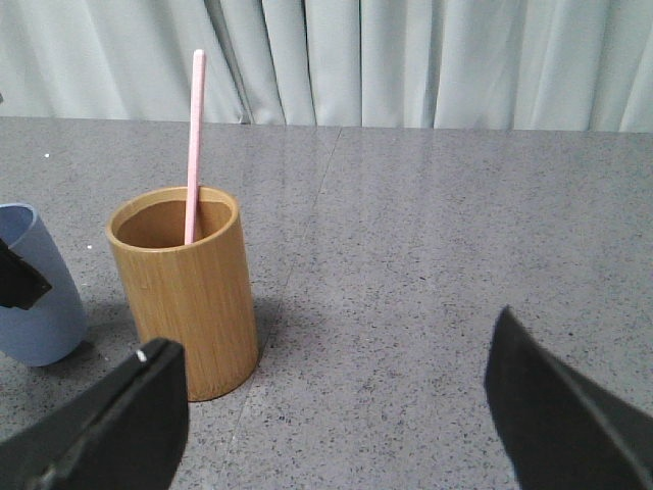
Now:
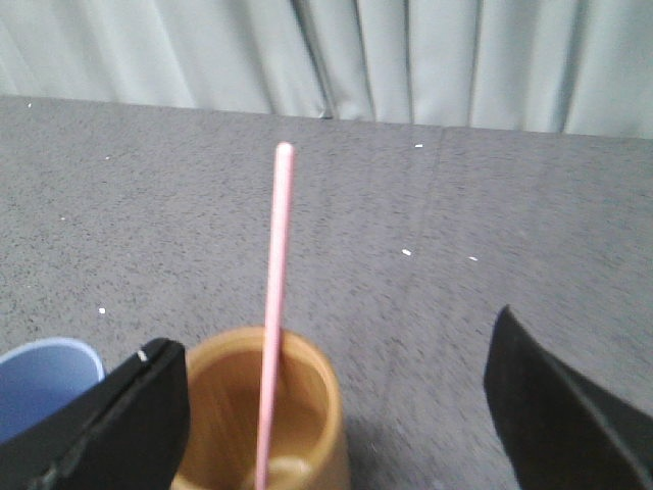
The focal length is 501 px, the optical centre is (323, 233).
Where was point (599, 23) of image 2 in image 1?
[445, 39]
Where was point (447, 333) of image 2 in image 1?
[335, 246]
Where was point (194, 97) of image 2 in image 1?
[127, 109]
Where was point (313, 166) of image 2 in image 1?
[232, 154]
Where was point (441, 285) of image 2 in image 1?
[332, 220]
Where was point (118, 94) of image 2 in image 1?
[56, 110]
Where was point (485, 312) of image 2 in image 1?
[364, 233]
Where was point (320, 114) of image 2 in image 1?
[239, 120]
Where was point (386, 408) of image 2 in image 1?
[286, 291]
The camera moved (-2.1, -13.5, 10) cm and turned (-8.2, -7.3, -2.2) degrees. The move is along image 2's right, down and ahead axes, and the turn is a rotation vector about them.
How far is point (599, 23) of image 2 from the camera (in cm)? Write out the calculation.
Same point in image 1: (445, 39)
Lens distortion: small
With the camera's turn undone = (445, 39) rotated by (8.2, 7.3, 2.2) degrees = (537, -53)
Parallax in y = -53 - 23 = -76 px
Pixels from centre = -53 - 233 = -286 px
Depth = (focal length · move down - pixels from centre · move ahead) / parallax = (501 · (-13.5) - (-286) · 10) / (-76) = (-6763.5 - (-2860)) / (-76) = -3903.5 / (-76) = 51.4 cm
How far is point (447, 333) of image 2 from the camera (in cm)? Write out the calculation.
Same point in image 1: (335, 246)
Lens distortion: small
With the camera's turn undone = (335, 246) rotated by (8.2, 7.3, 2.2) degrees = (401, 175)
Parallax in y = 175 - 333 = -158 px
Pixels from centre = 175 - 233 = -58 px
Depth = (focal length · move down - pixels from centre · move ahead) / parallax = (501 · (-13.5) - (-58) · 10) / (-158) = (-6763.5 - (-580)) / (-158) = -6183.5 / (-158) = 39.1 cm
